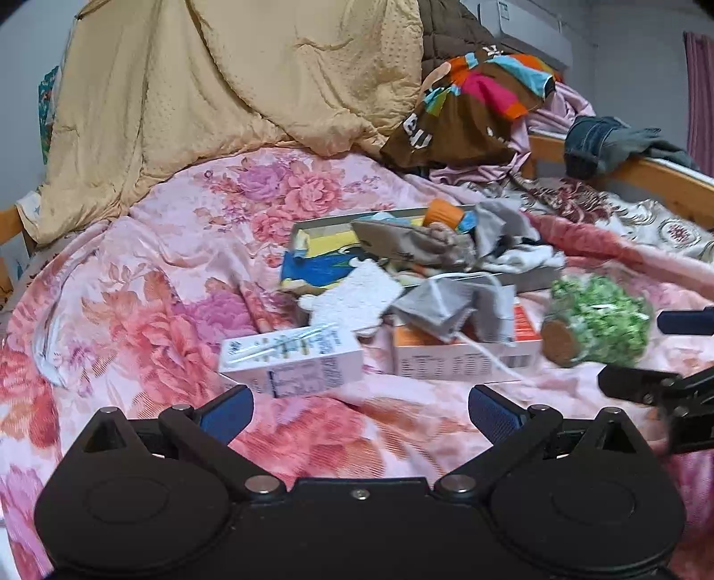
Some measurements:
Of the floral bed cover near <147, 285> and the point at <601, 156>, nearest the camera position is the floral bed cover near <147, 285>.
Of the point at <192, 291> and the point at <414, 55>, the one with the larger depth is the point at <414, 55>.
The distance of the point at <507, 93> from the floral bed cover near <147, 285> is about 80.8 centimeters.
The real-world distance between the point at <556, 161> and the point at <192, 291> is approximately 76.2 centimeters.
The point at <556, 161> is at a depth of 61.2 centimeters.
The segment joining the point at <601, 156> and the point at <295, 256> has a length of 58.8 centimeters.
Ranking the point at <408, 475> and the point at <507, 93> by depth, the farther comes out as the point at <507, 93>.
